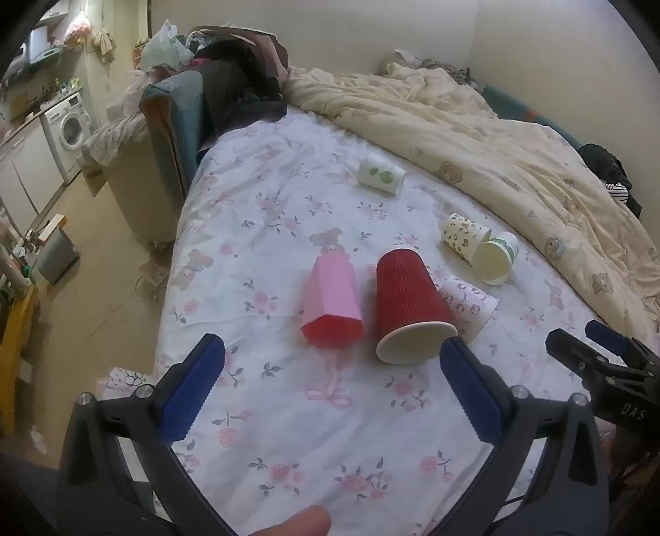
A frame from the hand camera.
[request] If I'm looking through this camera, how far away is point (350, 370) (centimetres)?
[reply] 25.6 centimetres.
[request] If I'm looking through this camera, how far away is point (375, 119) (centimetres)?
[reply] 57.8 centimetres.
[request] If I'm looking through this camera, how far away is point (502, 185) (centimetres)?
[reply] 43.7 centimetres.
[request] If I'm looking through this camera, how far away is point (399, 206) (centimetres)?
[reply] 45.9 centimetres.
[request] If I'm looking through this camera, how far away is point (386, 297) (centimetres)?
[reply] 26.2 centimetres.
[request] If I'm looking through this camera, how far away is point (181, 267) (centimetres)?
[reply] 29.7 centimetres.
